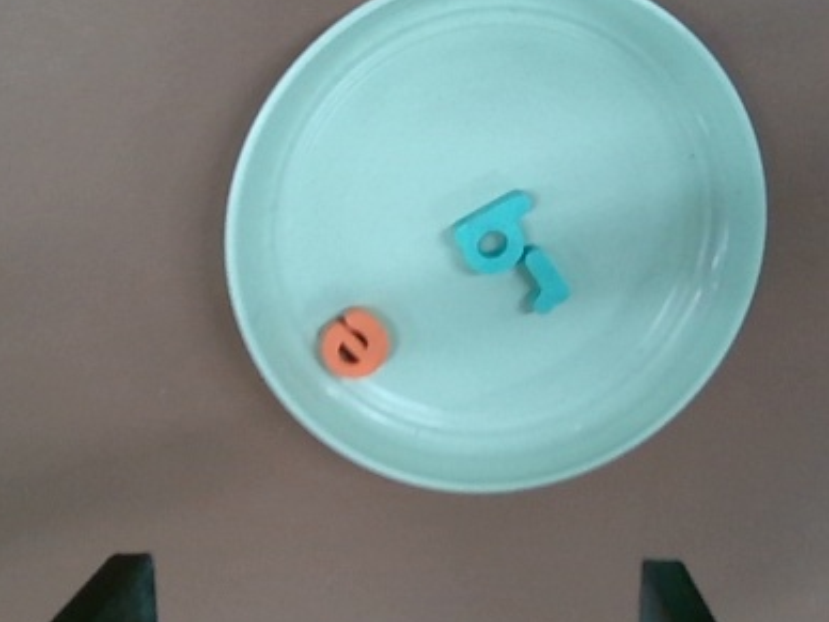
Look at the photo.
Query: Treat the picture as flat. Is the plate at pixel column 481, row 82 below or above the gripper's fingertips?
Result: In the picture, the plate at pixel column 481, row 82 is above the gripper's fingertips.
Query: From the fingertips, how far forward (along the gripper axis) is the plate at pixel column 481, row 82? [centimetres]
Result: I'd say 15.1 cm.
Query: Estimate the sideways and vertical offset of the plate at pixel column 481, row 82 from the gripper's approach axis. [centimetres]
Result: You'd move 2.0 cm to the right and 11.4 cm up.
